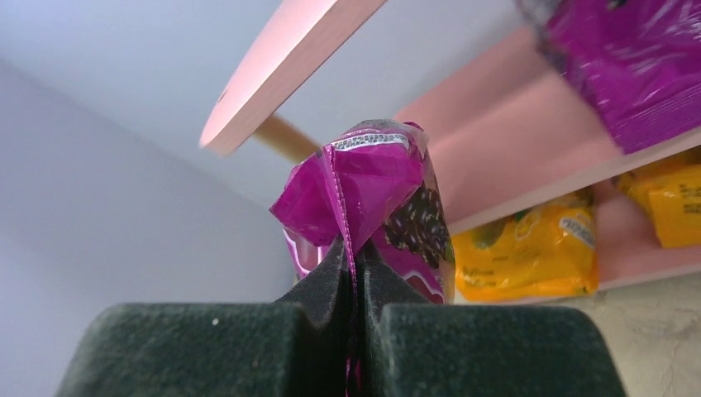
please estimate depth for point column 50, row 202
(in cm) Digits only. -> 59.0
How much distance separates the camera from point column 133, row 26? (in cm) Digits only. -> 54.8
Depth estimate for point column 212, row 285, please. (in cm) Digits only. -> 71.9
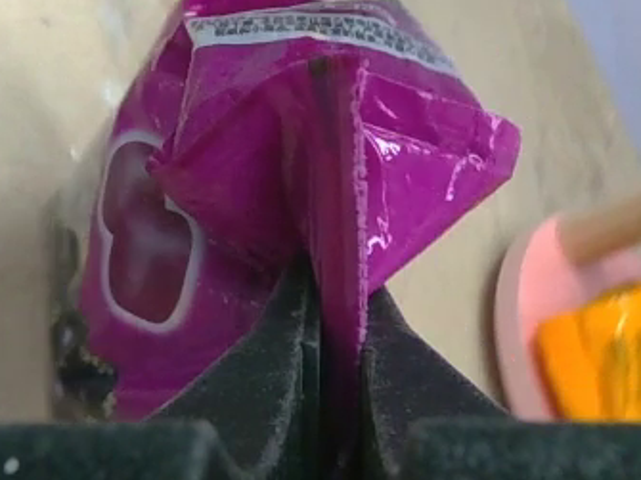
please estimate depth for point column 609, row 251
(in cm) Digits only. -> 43.8
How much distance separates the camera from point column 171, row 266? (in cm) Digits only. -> 15.5
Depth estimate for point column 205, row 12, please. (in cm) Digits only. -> 16.5
